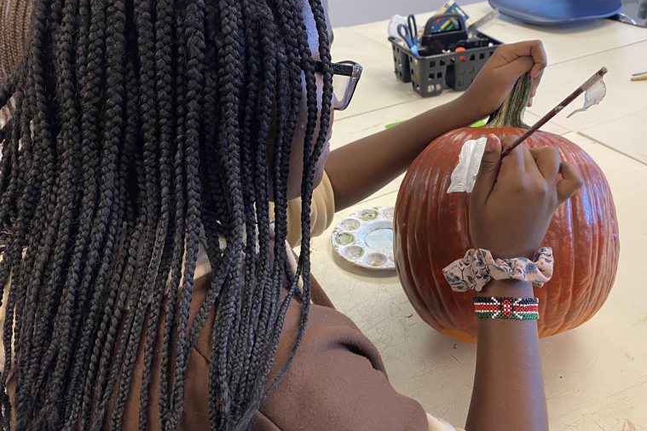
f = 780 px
Query: The beaded bracelet at (505,307): how wide (cm)? A rough figure will do. Don't use digits.
Result: two centimetres
Query: The orange pumpkin at (453,238): how wide (cm)? A rough figure will do. Don't use digits.
Result: twenty-five centimetres
Query: What is the length of the floral scrunchie at (498,269) at its widest or tallest, whichever is longer (cm)? A rough figure will do. Don't use digits.
Result: eleven centimetres
Query: What size is the beaded bracelet at (505,307) along its longest edge (cm)? A rough figure will do. Don't use digits.
Result: six centimetres
Query: please estimate depth for the beaded bracelet at (505,307)
(in cm) A rough figure will do. Don't use digits.
Result: seventy-seven centimetres
